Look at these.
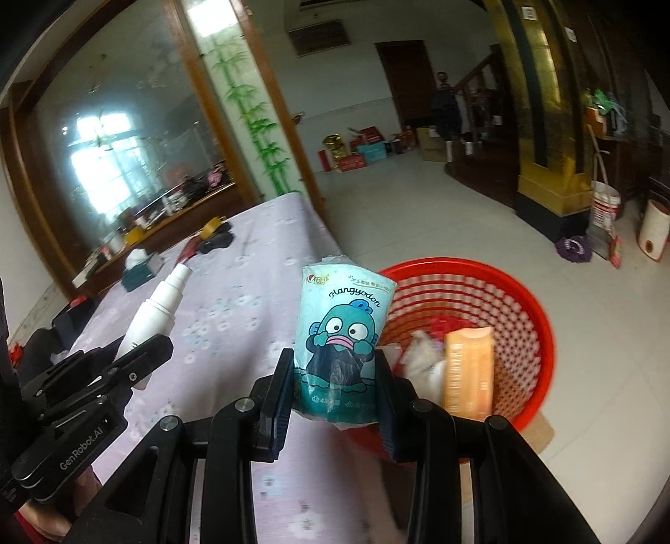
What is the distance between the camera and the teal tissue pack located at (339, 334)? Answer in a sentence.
The teal tissue pack located at (339, 334) is at a depth of 10.6 centimeters.

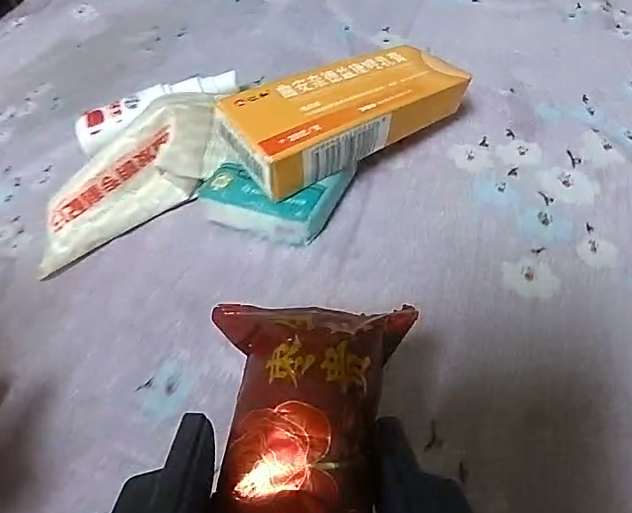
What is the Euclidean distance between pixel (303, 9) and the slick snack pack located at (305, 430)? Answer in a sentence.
The 3D distance between pixel (303, 9) and the slick snack pack located at (305, 430) comes to 35.6 centimeters.

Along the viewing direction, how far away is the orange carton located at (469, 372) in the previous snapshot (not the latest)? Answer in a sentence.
The z-distance from the camera to the orange carton located at (469, 372) in the previous snapshot (not the latest) is 20.2 centimeters.

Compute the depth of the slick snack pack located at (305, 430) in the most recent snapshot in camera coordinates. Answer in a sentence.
Measured from the camera, the slick snack pack located at (305, 430) in the most recent snapshot is 10.7 centimeters away.

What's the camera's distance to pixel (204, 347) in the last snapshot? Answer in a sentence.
The camera sees pixel (204, 347) in the last snapshot at a depth of 20.0 centimeters.

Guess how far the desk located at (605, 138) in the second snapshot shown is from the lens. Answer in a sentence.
Looking through the camera, the desk located at (605, 138) in the second snapshot shown is about 22.7 centimeters away.

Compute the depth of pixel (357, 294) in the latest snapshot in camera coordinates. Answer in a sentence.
The distance from the camera to pixel (357, 294) in the latest snapshot is 20.1 centimeters.

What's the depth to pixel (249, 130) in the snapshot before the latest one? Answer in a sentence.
In camera coordinates, pixel (249, 130) in the snapshot before the latest one has a depth of 90.9 centimeters.

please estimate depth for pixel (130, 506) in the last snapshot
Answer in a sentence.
From the look of it, pixel (130, 506) in the last snapshot is 7.9 centimeters from the camera.

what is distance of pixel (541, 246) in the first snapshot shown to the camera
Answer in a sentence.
Pixel (541, 246) in the first snapshot shown lies at roughly 123.5 centimeters from the camera.

